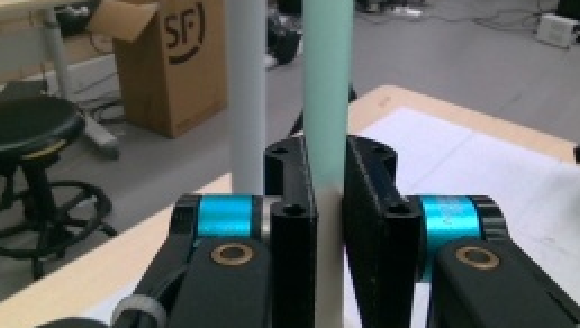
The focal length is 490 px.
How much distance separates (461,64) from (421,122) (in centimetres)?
229.8

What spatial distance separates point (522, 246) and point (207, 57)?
1678 mm

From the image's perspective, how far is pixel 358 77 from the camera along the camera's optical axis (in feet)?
8.810

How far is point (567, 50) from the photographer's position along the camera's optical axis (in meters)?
3.103

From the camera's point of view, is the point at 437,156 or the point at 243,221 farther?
the point at 437,156

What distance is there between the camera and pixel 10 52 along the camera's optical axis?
1788 mm

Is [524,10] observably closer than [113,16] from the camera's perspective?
No

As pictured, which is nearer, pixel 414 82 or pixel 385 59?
pixel 414 82

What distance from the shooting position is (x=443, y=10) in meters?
3.853

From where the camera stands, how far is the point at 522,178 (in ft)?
2.169

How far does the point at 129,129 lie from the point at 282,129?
66.3 cm

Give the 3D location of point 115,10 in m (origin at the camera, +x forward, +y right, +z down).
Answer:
(1.742, -0.632, -0.560)

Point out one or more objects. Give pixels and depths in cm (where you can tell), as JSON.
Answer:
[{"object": "mint-green utensil", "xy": [327, 43]}, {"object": "white pole", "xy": [246, 43], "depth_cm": 23.5}]

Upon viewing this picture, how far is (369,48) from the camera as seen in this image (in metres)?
3.075

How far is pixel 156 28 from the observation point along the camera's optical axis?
1.744m

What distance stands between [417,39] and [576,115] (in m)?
1.210

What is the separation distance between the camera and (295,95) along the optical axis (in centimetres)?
243.0

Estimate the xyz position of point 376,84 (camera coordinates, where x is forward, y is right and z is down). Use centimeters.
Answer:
(261.0, 46.1, -42.8)
